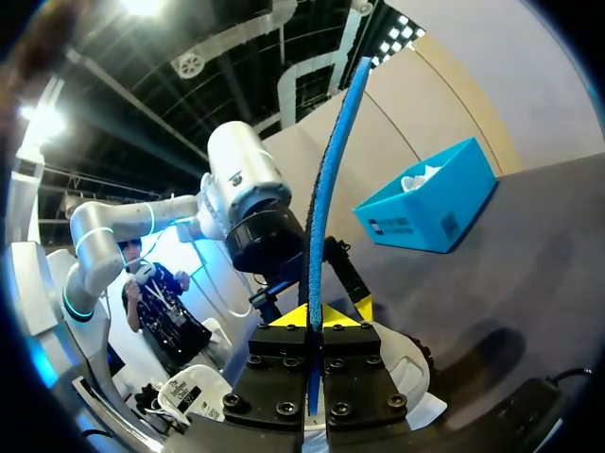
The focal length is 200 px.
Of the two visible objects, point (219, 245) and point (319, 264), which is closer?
point (319, 264)

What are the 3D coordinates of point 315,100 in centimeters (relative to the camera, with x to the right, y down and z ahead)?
(-2.0, -401.4, 510.7)

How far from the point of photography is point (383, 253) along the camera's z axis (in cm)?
55.2

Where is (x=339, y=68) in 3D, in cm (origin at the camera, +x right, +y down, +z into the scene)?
(65.7, -450.1, 406.4)

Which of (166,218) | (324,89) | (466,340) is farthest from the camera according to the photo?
(324,89)

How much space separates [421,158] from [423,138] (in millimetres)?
214

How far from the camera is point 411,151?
69.58 inches

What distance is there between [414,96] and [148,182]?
5991 mm

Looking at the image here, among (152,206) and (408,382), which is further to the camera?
(152,206)

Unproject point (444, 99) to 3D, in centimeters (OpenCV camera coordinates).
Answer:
(129.0, -133.0, 134.3)

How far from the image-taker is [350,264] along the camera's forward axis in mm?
213

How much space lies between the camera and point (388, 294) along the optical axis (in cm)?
35.9

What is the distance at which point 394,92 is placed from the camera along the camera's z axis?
155.7 cm

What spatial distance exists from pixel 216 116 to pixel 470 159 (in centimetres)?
547.3

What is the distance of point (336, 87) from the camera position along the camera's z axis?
480.7 cm

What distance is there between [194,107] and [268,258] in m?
5.096

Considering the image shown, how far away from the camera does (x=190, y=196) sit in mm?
569

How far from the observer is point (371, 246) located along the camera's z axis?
68.2 centimetres

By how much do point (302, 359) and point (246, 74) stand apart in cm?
516.7

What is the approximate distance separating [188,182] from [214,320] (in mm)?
5093

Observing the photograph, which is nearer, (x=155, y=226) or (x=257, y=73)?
(x=155, y=226)

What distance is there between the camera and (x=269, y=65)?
10.965ft

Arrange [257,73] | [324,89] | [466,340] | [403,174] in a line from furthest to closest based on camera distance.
[324,89] > [257,73] > [403,174] > [466,340]
